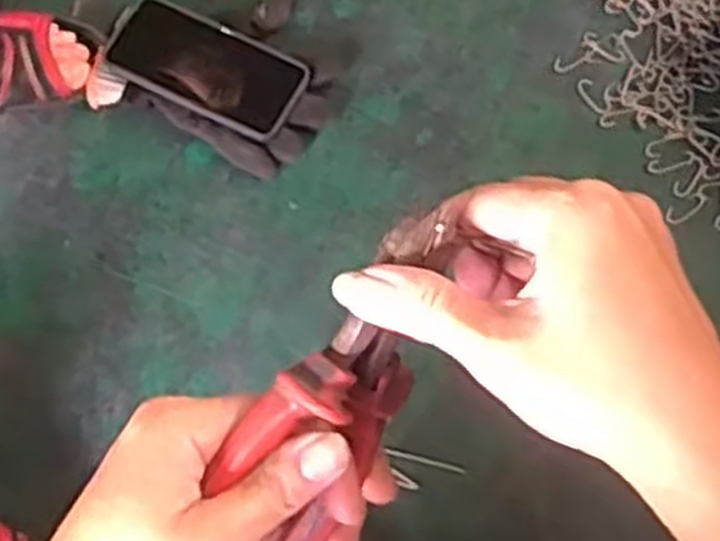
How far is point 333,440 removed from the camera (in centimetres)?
31.5

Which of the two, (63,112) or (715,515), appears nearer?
(715,515)

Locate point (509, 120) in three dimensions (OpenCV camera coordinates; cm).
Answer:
(13.2, -13.2, 85.4)

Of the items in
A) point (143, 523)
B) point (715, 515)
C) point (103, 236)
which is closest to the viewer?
point (715, 515)

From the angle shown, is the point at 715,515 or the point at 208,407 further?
the point at 208,407

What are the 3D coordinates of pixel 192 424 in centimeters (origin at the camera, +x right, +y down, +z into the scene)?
(-5.3, 4.9, 31.9)

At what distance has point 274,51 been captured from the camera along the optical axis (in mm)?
904

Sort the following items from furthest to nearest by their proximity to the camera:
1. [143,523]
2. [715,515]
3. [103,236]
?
[103,236] → [143,523] → [715,515]

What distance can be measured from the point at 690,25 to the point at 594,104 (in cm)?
11.9

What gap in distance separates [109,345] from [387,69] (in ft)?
1.121

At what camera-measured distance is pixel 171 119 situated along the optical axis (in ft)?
2.891

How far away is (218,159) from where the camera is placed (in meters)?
0.870

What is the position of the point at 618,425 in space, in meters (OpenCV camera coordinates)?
(0.073, 0.044, 0.272)

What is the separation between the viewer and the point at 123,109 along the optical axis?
0.895 metres

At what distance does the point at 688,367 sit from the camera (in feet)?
0.877

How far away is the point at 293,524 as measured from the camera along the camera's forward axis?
36.2 cm

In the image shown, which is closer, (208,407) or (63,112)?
(208,407)

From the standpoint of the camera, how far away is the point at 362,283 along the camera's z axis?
0.298 meters

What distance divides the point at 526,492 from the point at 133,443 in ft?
1.508

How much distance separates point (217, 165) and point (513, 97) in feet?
0.877

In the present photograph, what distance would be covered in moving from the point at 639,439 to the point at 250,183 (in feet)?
2.066

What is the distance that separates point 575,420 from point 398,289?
6.5 cm

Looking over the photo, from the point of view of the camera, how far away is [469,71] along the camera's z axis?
0.878 m
